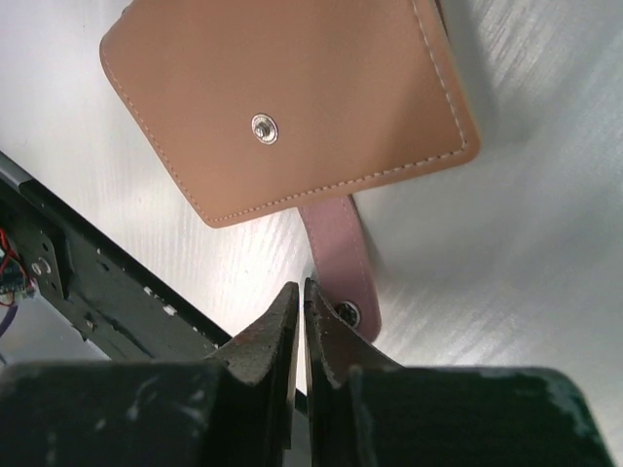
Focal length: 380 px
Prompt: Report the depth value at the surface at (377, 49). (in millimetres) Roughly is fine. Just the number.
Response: 82

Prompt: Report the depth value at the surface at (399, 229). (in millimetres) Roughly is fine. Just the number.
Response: 120

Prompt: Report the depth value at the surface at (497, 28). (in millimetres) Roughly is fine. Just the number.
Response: 84

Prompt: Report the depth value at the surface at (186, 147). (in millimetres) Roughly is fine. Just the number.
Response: 128

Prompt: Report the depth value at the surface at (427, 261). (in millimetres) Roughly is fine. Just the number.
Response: 120

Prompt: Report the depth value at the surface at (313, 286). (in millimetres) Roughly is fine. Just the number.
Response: 133

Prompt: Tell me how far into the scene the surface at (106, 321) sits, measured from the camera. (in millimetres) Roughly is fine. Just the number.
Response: 273

